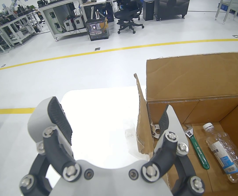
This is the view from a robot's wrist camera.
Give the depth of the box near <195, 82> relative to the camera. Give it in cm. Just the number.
29.3

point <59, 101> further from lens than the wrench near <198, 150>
Yes

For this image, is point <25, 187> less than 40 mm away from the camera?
No

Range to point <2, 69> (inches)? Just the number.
90.3

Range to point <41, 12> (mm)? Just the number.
2399

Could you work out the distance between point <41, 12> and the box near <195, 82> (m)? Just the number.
3.686

